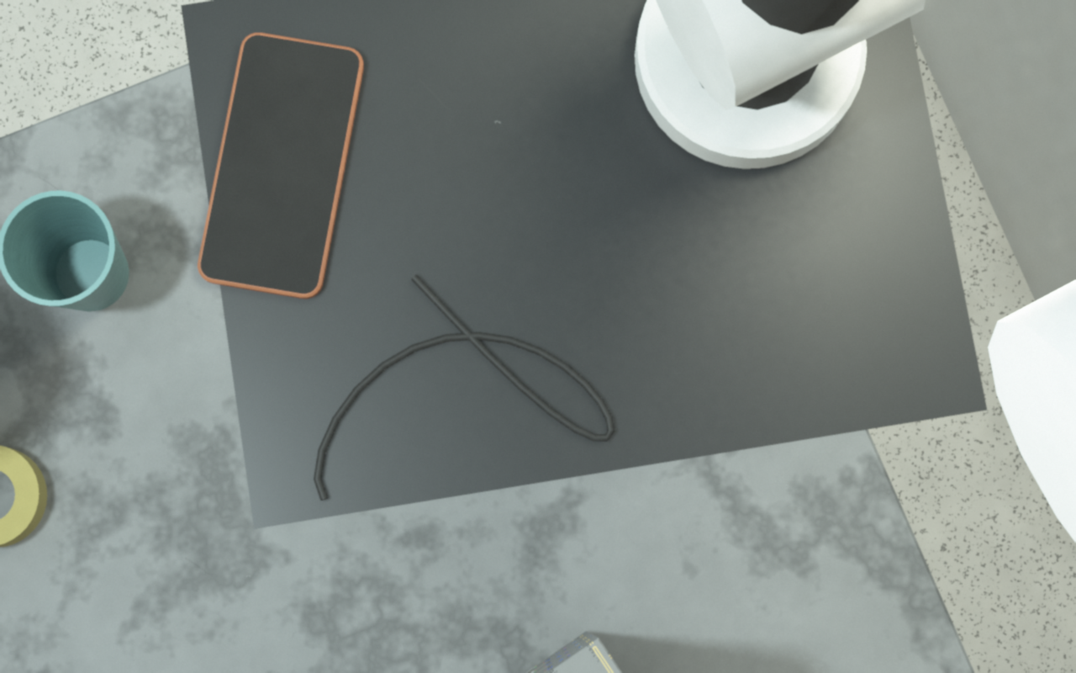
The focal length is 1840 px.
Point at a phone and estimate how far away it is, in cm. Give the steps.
Location: (281, 166)
Edges: (257, 290), (304, 40)
Apparent size = sqrt((304 - 257)**2 + (290 - 40)**2) = 254 px
Real size ~ 15.7 cm
Distance from the camera = focal length * real size / apparent size = 1840 * 15.7 / 254 = 113.7 cm
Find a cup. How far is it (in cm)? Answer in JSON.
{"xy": [62, 253], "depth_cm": 111.7}
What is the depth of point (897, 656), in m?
1.090
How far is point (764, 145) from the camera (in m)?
1.097
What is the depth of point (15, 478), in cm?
108.3
